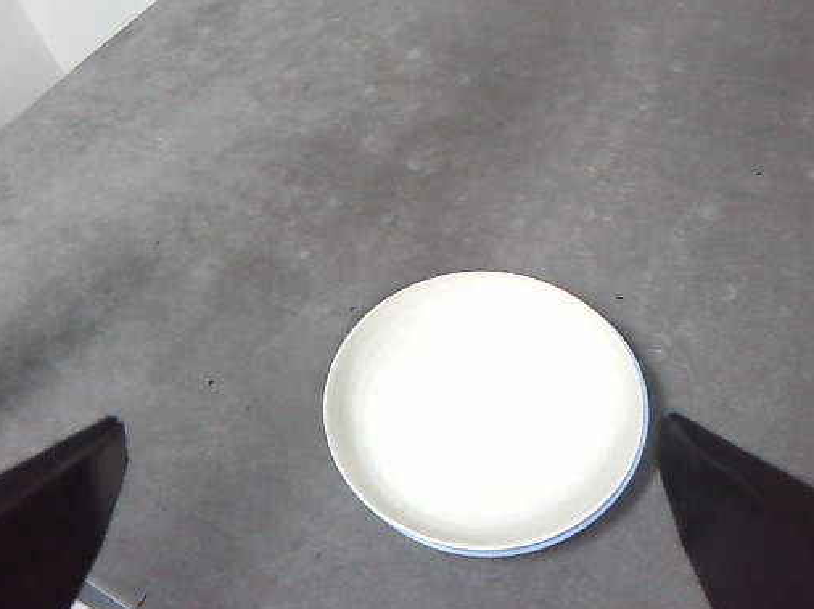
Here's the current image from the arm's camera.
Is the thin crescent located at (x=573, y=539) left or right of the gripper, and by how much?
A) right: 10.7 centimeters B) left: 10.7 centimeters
A

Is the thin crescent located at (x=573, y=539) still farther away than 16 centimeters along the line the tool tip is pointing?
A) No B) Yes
B

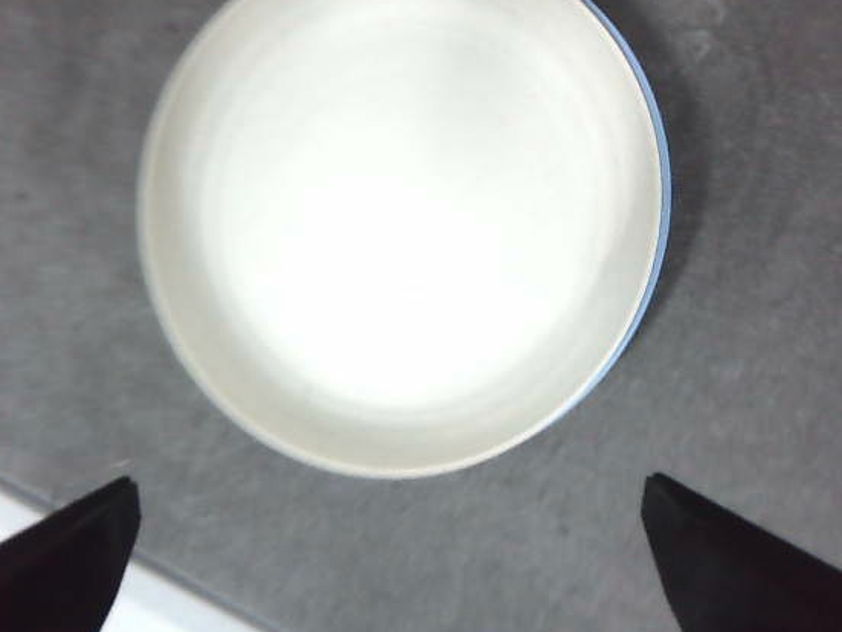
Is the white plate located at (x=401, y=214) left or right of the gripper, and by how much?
Right: 0.4 centimeters

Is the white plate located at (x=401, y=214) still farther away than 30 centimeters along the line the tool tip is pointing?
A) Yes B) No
B

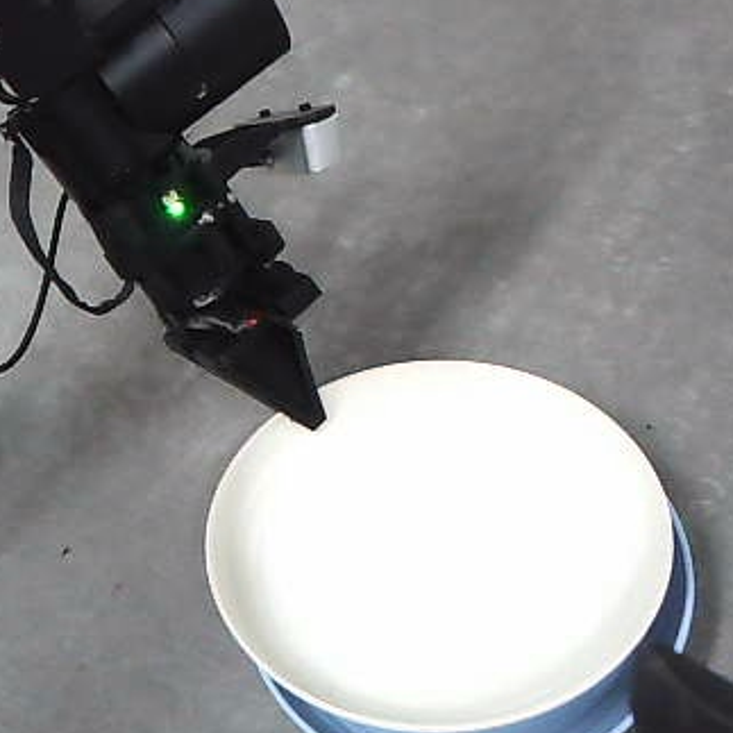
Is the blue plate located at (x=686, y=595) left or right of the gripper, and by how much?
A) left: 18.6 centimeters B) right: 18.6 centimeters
B

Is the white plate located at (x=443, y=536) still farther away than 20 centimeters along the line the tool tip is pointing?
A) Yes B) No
A

